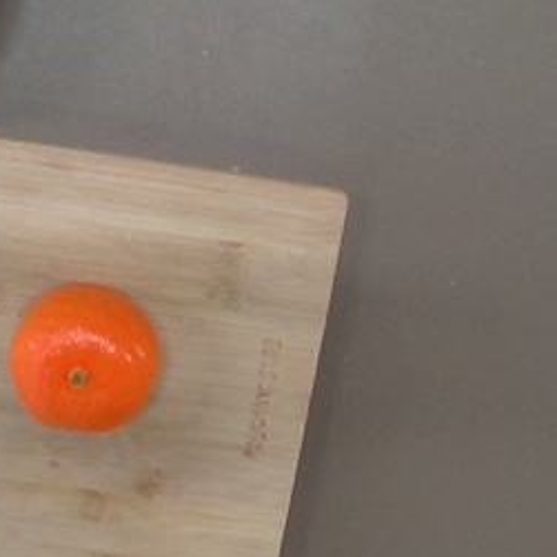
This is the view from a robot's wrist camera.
### Ignore everything else; how wide is the orange near 87,342, in centimeters?
7.3

